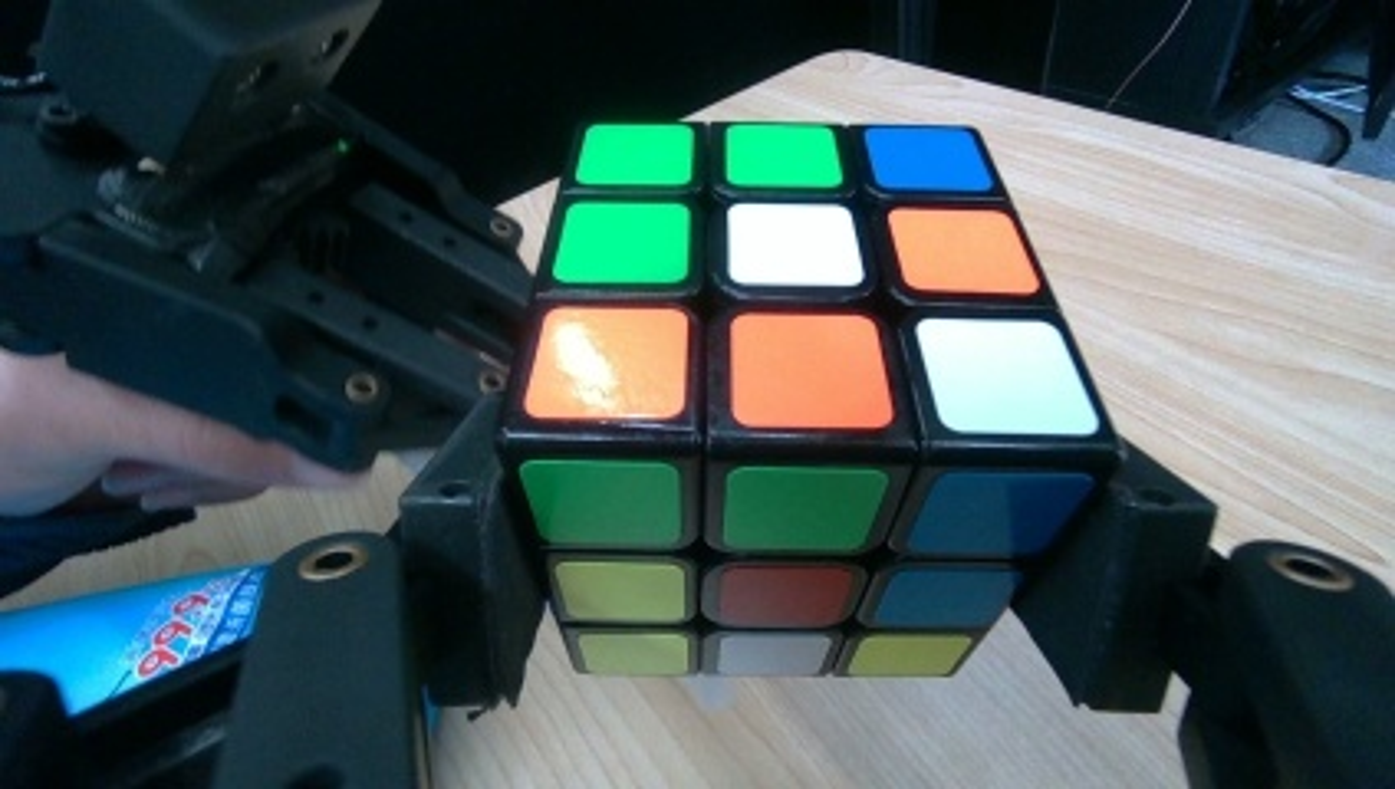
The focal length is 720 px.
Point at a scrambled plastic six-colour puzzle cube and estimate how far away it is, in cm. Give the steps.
Position in the image: (811, 442)
Opposite edges: (511, 399), (1097, 399)
Apparent size = 1097 - 511 = 586 px
Actual size ≈ 5.8 cm
Distance = focal length × actual size / apparent size = 720 × 5.8 / 586 = 7.1 cm
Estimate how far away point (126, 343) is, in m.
0.111
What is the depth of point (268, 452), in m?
0.131
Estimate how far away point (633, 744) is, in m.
0.189
